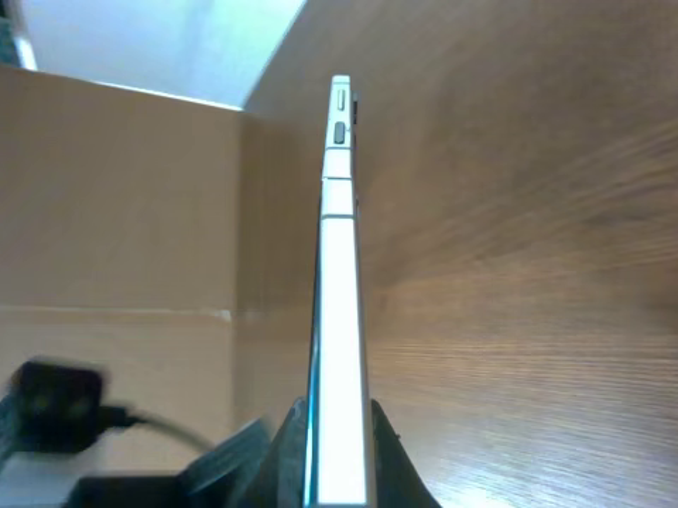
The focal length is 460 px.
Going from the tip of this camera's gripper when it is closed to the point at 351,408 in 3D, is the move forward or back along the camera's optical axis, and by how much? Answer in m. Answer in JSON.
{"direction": "back", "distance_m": 0.027}

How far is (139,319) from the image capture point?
0.801 metres

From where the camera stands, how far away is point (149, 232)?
829 mm

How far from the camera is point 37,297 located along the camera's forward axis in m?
0.750

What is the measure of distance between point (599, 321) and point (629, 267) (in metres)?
0.031

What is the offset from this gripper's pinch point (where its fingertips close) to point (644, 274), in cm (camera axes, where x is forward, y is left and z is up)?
(11.4, -14.1, 2.5)

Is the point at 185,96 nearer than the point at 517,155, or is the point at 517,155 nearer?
the point at 517,155

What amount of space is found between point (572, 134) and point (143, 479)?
0.950 ft

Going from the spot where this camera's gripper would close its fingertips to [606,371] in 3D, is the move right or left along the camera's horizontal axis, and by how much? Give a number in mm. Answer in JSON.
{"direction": "right", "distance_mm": 130}

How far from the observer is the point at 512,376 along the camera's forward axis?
273mm

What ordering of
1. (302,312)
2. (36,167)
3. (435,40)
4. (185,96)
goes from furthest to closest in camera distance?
(185,96)
(36,167)
(302,312)
(435,40)

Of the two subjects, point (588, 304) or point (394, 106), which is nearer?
point (588, 304)

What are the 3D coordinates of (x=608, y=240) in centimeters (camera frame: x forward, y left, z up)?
(22.6, -13.5, 0.7)

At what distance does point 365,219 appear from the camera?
449 mm

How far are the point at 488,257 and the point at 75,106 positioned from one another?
0.811 meters

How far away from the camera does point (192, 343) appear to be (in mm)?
827

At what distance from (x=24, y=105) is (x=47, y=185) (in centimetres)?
14.5

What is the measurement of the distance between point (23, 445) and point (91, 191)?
677mm

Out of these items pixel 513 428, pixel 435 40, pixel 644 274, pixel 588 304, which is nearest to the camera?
pixel 644 274

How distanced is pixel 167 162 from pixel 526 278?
0.756 meters

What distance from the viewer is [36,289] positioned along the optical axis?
0.750 metres

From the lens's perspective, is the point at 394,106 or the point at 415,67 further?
the point at 394,106

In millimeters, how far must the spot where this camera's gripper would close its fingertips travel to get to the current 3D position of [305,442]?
25

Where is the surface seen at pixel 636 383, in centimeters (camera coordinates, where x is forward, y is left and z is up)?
(20.9, -13.8, -6.0)

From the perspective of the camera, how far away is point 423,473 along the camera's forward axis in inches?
13.33

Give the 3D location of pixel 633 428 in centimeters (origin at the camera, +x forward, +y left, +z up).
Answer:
(20.8, -13.6, -8.1)

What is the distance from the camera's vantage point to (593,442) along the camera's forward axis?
0.735ft
